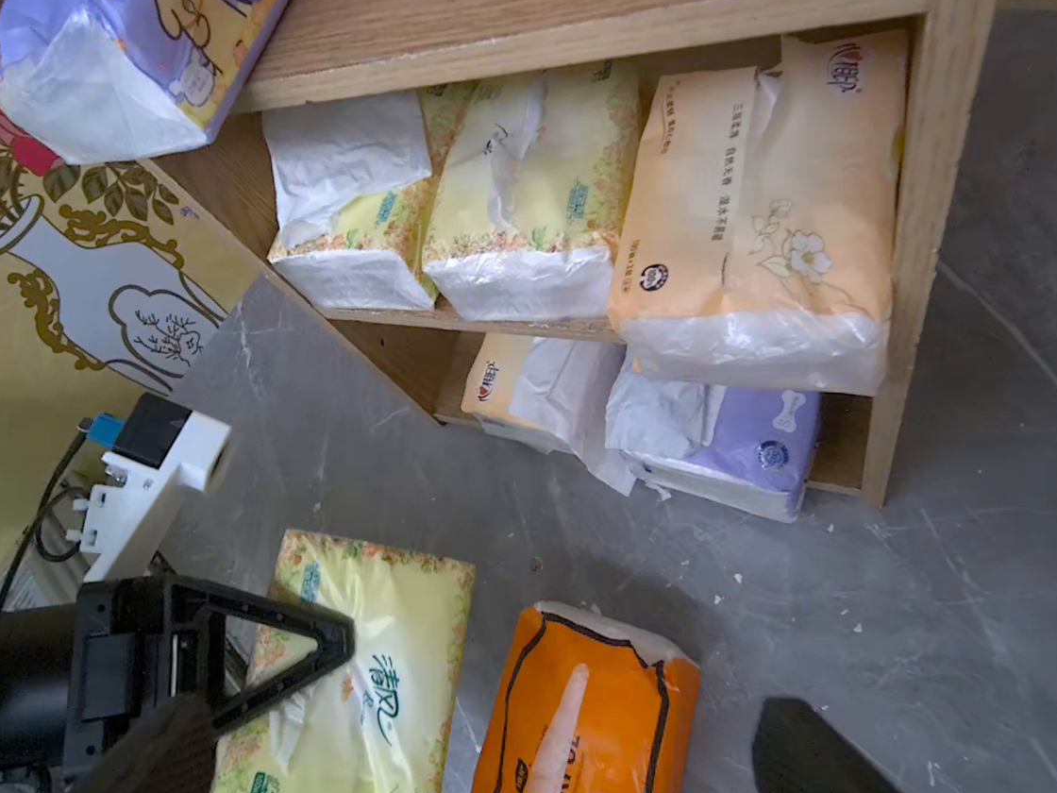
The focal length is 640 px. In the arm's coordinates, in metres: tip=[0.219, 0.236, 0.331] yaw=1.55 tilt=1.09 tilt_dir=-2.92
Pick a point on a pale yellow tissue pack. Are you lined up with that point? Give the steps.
Pale yellow tissue pack: at (329, 775)
Spot straight below the gripper: (721, 789)
Offset right in the picture ≈ -0.140 m
Offset up in the picture ≈ 0.000 m
Picture right, in the arm's axes = (cos(yaw), sin(yaw)) = (cos(1.55), sin(1.55)) = (0.021, 1.000)
Picture up, in the arm's axes = (-sin(yaw), cos(yaw)) = (-1.000, 0.021)
Move = offset right × picture right + offset up × picture up = -0.140 × (0.021, 1.000) + 0.000 × (-1.000, 0.021) = (-0.003, -0.140) m
New position = tip + move = (0.219, 0.236) + (-0.003, -0.140) = (0.216, 0.096) m
Distance to move = √((-0.003)² + (-0.140)²) = 0.140 m
Lined up (within 0.02 m)? 0.140 ≥ 0.02, so no
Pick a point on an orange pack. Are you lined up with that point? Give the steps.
Orange pack: at (587, 744)
Spot straight below the gripper: (721, 789)
Offset right in the picture ≈ -0.055 m
Offset up in the picture ≈ 0.017 m
Picture right, in the arm's axes = (cos(yaw), sin(yaw)) = (cos(1.55), sin(1.55)) = (0.021, 1.000)
Picture up, in the arm's axes = (-sin(yaw), cos(yaw)) = (-1.000, 0.021)
Move = offset right × picture right + offset up × picture up = -0.055 × (0.021, 1.000) + 0.017 × (-1.000, 0.021) = (-0.018, -0.055) m
New position = tip + move = (0.219, 0.236) + (-0.018, -0.055) = (0.201, 0.181) m
Distance to move = √((-0.018)² + (-0.055)²) = 0.058 m
Lined up (within 0.02 m)? 0.058 ≥ 0.02, so no
